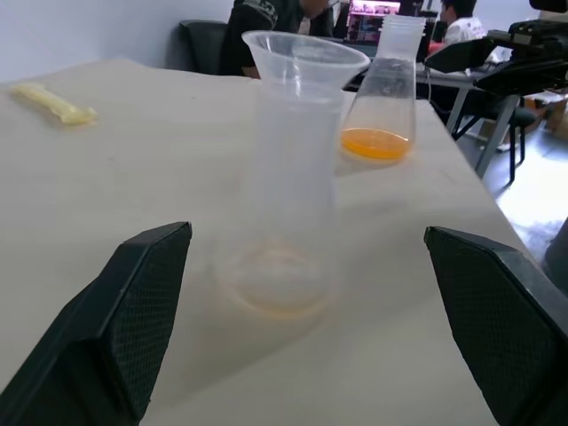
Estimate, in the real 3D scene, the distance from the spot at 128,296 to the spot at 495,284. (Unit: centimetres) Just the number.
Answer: 7.1
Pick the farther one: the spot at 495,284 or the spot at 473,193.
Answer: spot at 473,193
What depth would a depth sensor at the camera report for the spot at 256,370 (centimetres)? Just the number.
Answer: 16.4
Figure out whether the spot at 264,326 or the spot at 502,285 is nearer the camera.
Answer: spot at 502,285
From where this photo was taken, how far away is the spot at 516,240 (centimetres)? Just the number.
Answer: 29.4
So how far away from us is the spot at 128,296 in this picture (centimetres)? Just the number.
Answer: 6.1
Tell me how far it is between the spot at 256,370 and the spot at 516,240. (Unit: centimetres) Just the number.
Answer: 25.4
